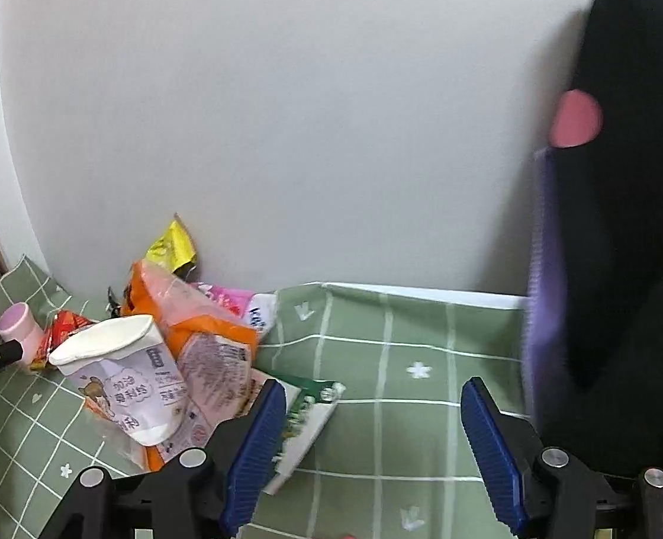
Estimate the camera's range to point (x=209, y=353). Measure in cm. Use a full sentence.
The camera depth at point (x=209, y=353) is 22.2 cm.
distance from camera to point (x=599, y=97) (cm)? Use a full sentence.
The camera depth at point (x=599, y=97) is 13.9 cm.
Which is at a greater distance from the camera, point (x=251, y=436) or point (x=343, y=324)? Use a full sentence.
Measured from the camera, the farther of point (x=251, y=436) and point (x=343, y=324) is point (x=343, y=324).
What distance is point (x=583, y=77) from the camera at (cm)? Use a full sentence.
From the look of it, point (x=583, y=77) is 14.6 cm from the camera.
